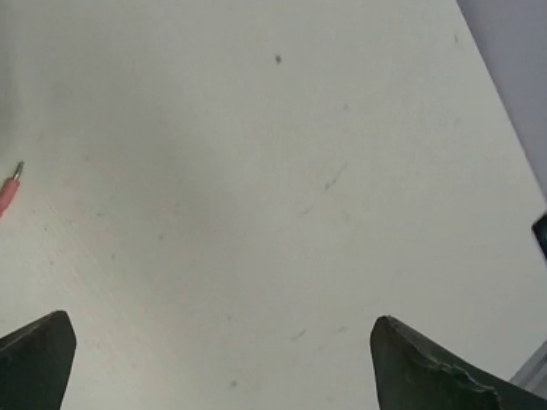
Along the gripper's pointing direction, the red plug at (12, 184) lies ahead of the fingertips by 19.7 centimeters.
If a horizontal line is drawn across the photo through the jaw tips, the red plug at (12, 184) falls above it.
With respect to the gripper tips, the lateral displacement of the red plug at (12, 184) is 15.0 centimeters left.
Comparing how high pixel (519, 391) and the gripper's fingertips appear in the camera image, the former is lower.
